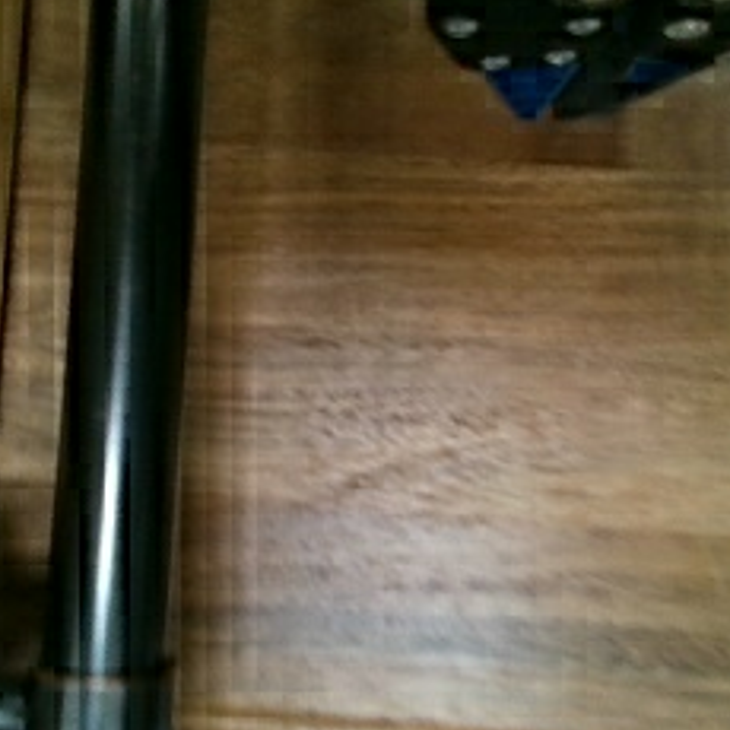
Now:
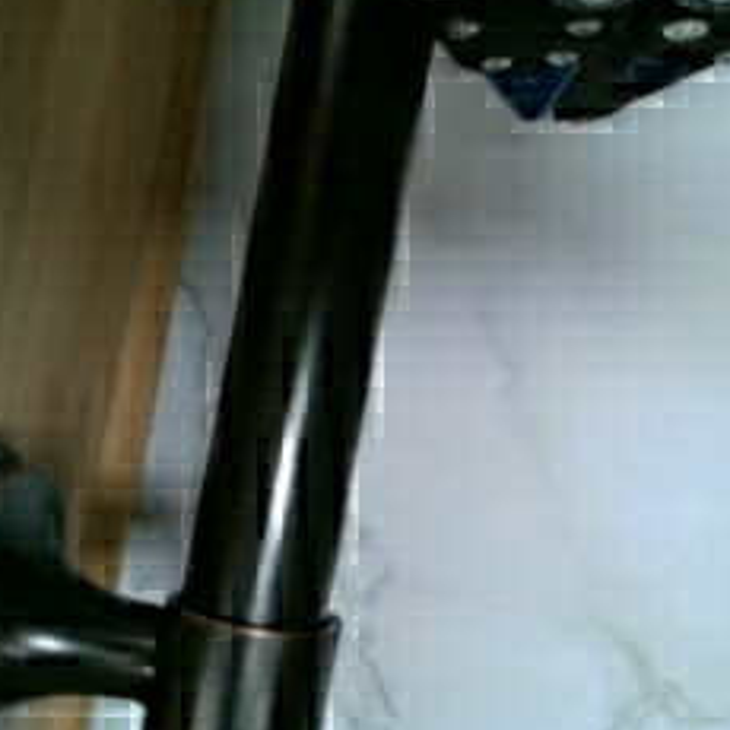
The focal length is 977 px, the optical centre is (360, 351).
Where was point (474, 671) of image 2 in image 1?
out of view
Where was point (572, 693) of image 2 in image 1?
out of view
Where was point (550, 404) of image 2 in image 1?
out of view
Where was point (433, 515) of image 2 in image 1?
out of view
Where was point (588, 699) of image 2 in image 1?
out of view
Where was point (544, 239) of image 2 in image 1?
out of view
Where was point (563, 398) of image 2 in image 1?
out of view
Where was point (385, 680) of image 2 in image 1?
out of view
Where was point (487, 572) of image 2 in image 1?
out of view
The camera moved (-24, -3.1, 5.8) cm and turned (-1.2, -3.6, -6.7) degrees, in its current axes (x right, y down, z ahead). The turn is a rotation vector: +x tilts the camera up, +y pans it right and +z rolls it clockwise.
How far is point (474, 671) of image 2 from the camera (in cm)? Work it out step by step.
Same point in image 1: out of view, so can't triangulate
Depth ≈ 21.7 cm
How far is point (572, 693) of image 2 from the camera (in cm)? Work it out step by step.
Same point in image 1: out of view, so can't triangulate
Depth ≈ 21.4 cm
